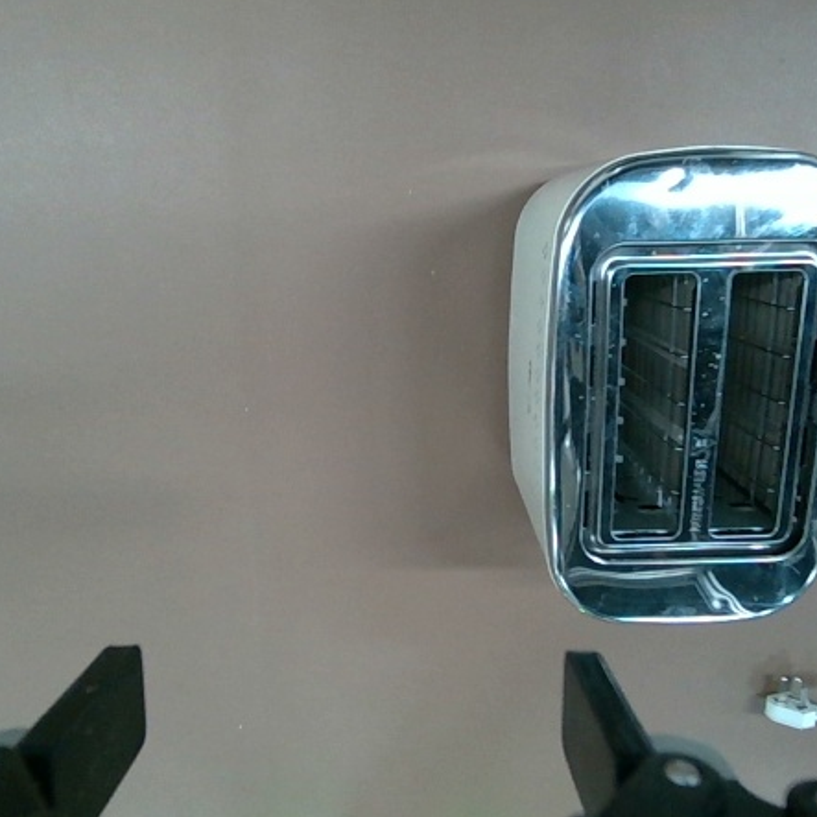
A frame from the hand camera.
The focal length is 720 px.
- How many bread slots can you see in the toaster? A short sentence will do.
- The toaster has two bread slots.
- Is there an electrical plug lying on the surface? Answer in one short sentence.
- Yes, a white plug is lying near the right edge.
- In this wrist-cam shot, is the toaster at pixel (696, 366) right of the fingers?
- Yes.
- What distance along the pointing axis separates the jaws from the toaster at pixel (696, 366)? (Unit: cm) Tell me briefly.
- 19.8 cm in the pointing direction.
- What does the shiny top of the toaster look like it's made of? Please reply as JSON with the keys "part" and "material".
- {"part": "toaster top", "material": "polished metal"}
